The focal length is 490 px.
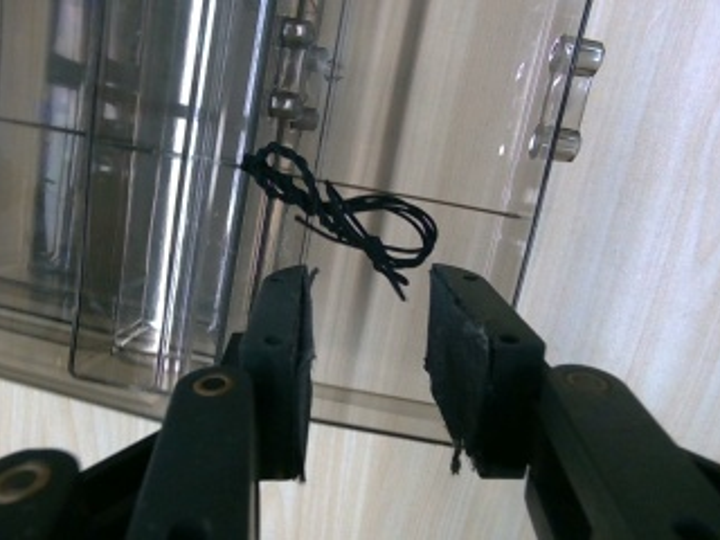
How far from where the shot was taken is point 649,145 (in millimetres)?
225

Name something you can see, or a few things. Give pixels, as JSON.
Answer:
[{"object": "black cord", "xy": [338, 208]}, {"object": "clear box", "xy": [136, 226]}]

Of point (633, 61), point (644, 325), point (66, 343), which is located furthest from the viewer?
point (66, 343)

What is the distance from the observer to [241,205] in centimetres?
24.0

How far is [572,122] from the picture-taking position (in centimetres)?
22.4

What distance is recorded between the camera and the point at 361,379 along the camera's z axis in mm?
254

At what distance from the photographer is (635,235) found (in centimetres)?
23.2

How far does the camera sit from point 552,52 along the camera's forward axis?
8.65 inches

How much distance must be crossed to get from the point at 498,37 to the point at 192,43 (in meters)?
0.140

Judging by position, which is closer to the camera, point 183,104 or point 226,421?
point 226,421

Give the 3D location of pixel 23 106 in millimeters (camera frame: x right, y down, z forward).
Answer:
(-171, -83, 237)

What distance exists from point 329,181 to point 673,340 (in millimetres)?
181

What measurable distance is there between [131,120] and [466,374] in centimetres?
21.8

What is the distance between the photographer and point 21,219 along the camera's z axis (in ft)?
0.812

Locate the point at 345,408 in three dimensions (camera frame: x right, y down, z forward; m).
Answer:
(-0.008, 0.073, 0.259)

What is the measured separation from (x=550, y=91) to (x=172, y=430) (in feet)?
0.720

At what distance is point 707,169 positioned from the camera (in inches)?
8.87

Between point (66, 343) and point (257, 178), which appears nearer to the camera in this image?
point (257, 178)
